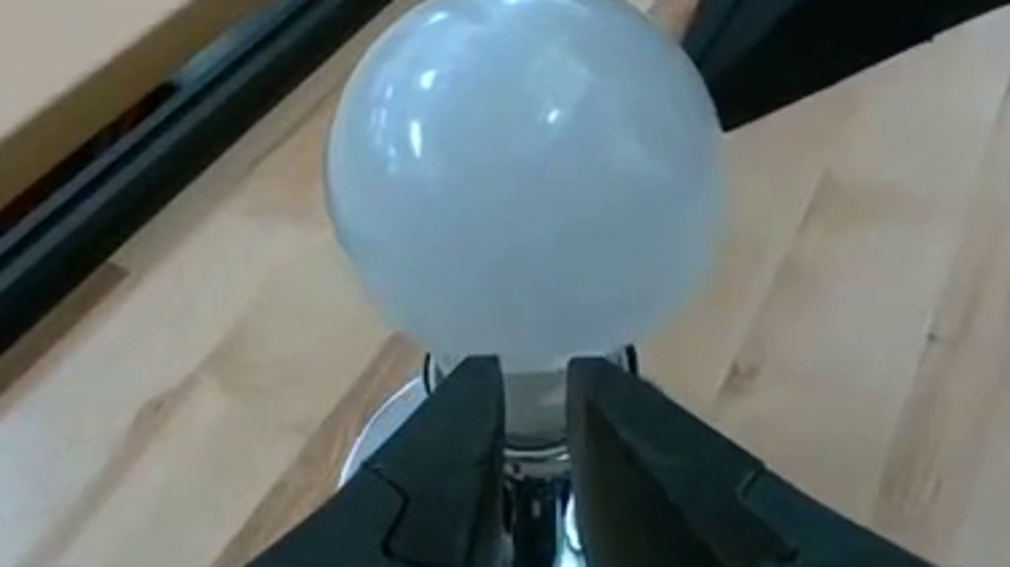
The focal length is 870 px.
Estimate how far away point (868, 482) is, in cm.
22.5
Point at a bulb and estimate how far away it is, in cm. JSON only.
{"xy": [522, 176], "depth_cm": 10.2}
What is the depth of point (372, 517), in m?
0.06
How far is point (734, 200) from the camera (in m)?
0.29
